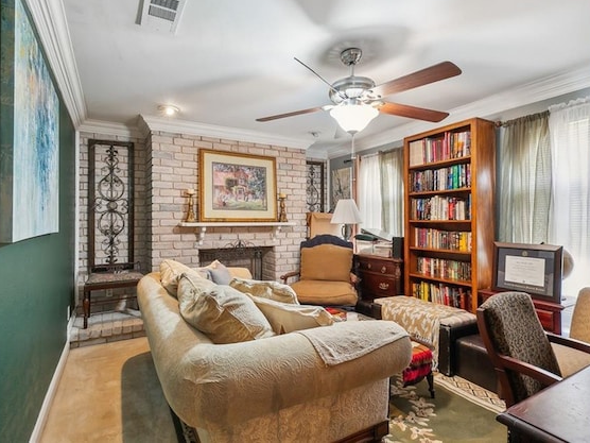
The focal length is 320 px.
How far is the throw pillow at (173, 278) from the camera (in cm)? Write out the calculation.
Edges: (187, 266), (168, 293)
Actual span ≈ 25.2 cm
Span in pixels = √((187 − 168)² + (293 − 266)²) = 33 px
Distance = focal length × actual span ÷ span in pixels = 320 × 25.2 ÷ 33 = 244.4 cm
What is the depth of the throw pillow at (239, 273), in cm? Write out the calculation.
Edges: (227, 267), (252, 278)
Actual span ≈ 30.1 cm
Span in pixels = √((252 − 227)² + (278 − 267)²) = 27 px
Distance = focal length × actual span ÷ span in pixels = 320 × 30.1 ÷ 27 = 356.7 cm
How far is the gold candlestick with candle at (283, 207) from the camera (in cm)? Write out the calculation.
Edges: (282, 192), (283, 222)
Actual span ≈ 42.1 cm
Span in pixels = √((283 − 282)² + (222 − 192)²) = 30 px
Distance = focal length × actual span ÷ span in pixels = 320 × 42.1 ÷ 30 = 449.1 cm
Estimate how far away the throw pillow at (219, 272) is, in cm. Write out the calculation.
Edges: (207, 265), (230, 283)
Actual span ≈ 25.9 cm
Span in pixels = √((230 − 207)² + (283 − 265)²) = 29 px
Distance = focal length × actual span ÷ span in pixels = 320 × 25.9 ÷ 29 = 285.8 cm
